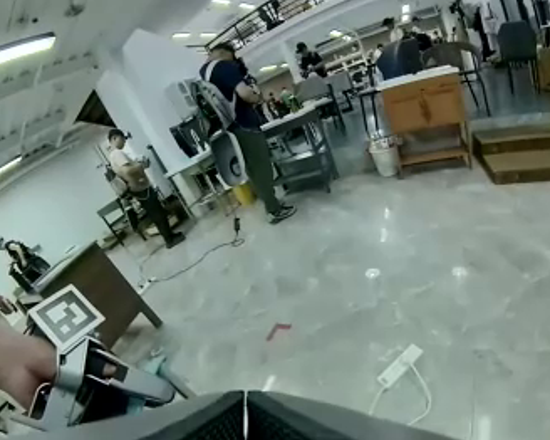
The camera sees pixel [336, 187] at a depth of 2.42 m.
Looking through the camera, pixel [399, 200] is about 1.77 m away.
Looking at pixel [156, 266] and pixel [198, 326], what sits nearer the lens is pixel [198, 326].
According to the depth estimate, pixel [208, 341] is 1.25 m from the camera.
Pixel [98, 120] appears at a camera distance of 4.22 m.
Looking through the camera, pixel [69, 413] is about 0.16 m away.
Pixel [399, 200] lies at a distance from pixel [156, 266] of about 2.40 m.
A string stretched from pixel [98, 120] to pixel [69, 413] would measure 5.62 m.
